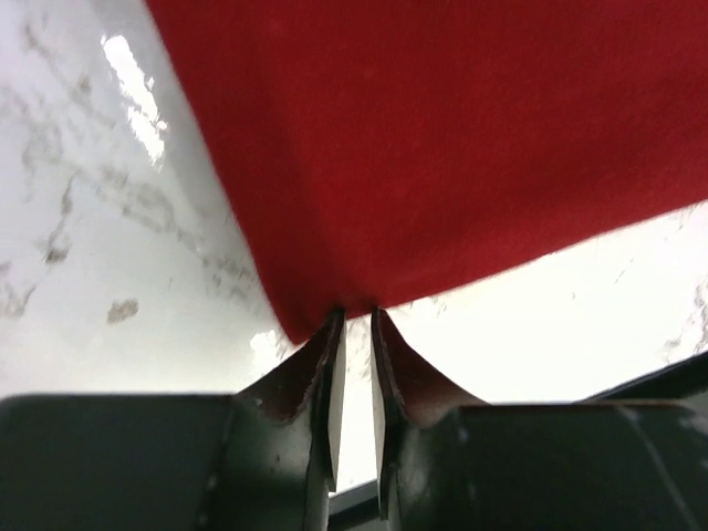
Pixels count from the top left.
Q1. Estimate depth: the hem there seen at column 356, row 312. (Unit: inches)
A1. It's 6.0 inches away.

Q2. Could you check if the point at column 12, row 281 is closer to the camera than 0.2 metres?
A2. yes

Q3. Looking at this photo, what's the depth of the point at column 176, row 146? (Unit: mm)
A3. 113 millimetres from the camera.

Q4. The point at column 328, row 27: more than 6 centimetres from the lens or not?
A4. yes

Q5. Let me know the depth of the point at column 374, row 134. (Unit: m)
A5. Estimated at 0.120 metres.

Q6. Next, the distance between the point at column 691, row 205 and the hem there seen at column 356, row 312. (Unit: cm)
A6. Looks like 13.3 centimetres.

